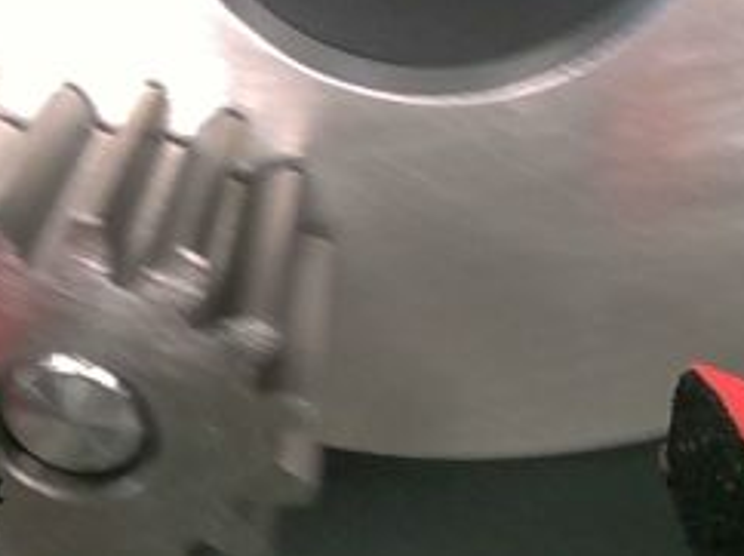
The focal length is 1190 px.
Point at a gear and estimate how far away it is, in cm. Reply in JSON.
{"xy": [133, 278], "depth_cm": 9.5}
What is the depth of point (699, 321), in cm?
12.3
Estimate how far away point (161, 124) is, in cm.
12.0
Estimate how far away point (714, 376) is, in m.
0.09
